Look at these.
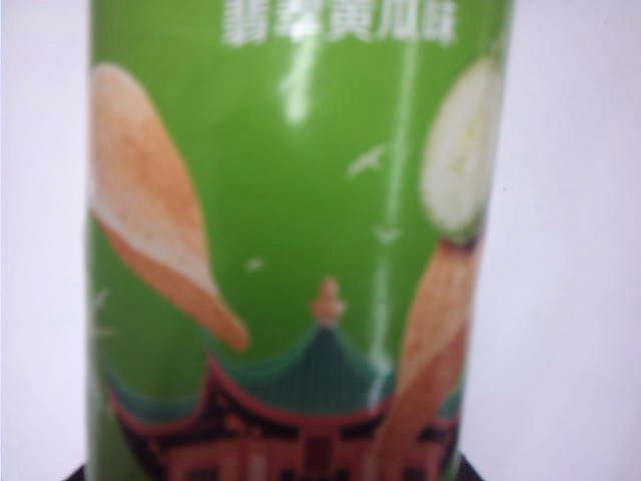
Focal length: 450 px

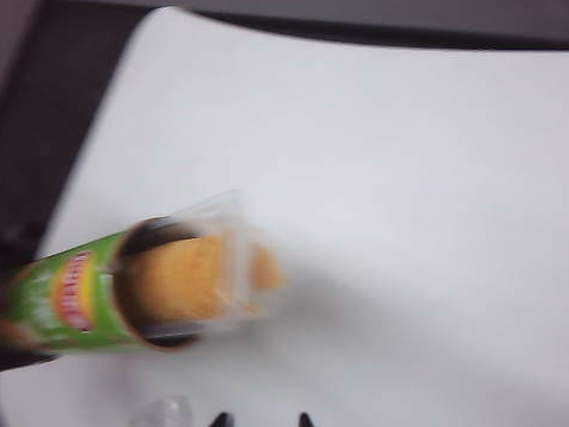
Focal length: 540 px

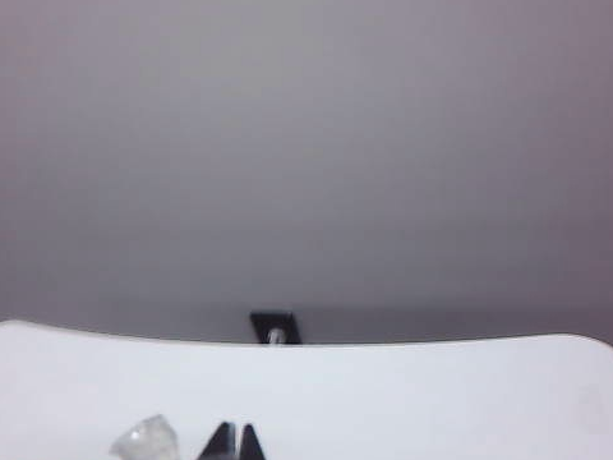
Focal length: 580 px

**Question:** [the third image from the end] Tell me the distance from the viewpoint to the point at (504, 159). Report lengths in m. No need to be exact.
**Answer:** 0.21

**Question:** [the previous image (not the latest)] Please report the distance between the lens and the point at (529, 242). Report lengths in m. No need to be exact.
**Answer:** 0.25

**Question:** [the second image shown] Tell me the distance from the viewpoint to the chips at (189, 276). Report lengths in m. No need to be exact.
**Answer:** 0.25

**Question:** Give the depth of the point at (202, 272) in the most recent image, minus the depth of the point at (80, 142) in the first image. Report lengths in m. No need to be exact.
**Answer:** 0.85

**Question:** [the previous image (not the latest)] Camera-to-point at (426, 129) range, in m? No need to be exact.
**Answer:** 0.31

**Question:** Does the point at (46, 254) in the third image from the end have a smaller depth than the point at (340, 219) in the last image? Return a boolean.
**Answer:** true

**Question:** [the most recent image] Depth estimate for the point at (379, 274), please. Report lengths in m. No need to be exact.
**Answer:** 0.95

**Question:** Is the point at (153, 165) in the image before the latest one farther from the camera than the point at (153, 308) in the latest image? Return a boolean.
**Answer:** false

